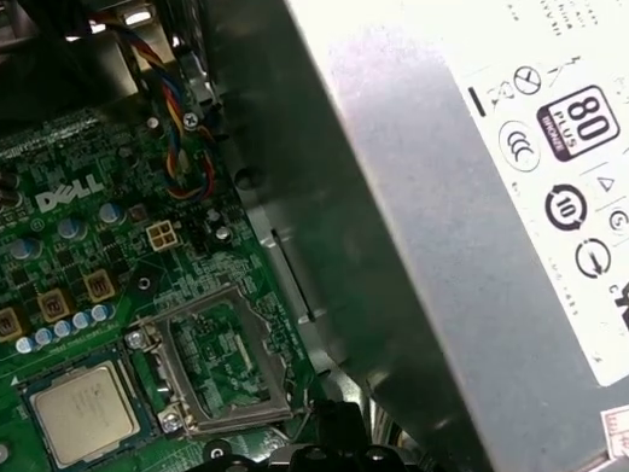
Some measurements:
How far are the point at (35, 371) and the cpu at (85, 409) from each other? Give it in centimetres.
2.6
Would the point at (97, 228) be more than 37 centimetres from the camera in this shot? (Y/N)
N.
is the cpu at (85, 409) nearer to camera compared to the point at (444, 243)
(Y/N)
N.
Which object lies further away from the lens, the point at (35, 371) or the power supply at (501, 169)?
point at (35, 371)
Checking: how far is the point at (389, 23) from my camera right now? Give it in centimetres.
6.7
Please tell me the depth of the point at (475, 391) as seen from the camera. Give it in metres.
0.065
